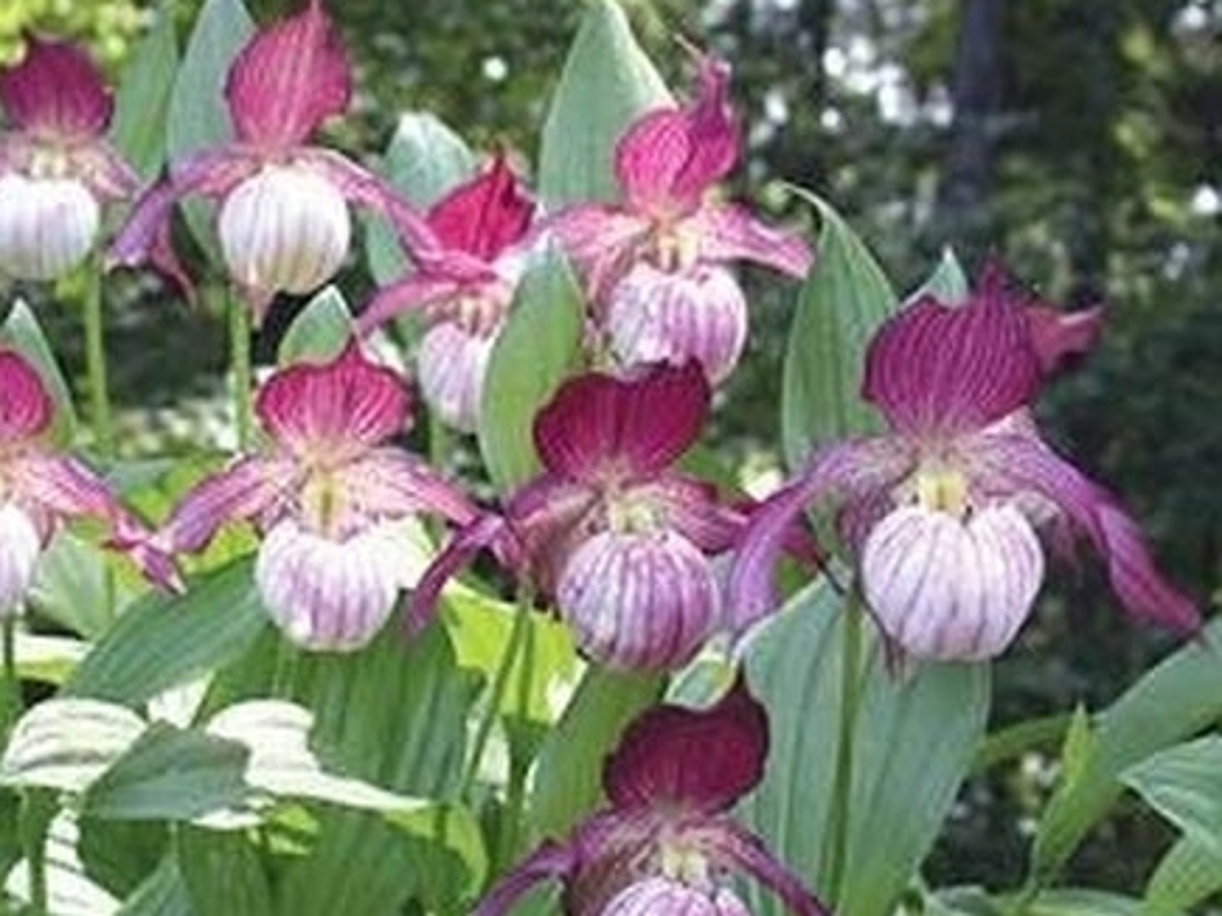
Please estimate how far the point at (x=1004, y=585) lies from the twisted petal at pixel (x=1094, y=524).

0.03 m

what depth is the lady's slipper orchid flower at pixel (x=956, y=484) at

1.23 m

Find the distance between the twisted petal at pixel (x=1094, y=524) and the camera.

1.22 m

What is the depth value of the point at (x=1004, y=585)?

1.21 m

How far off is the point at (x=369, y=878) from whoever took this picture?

1.36 m

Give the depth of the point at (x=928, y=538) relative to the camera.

1.21 m

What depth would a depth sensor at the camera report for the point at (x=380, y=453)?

1.31 m

